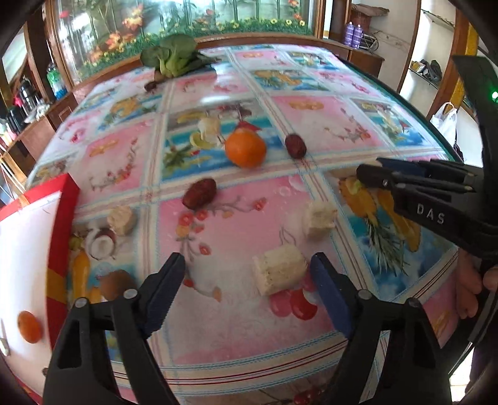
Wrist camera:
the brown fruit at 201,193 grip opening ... 19 mm
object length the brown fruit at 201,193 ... 29 mm
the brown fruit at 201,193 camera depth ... 139 mm
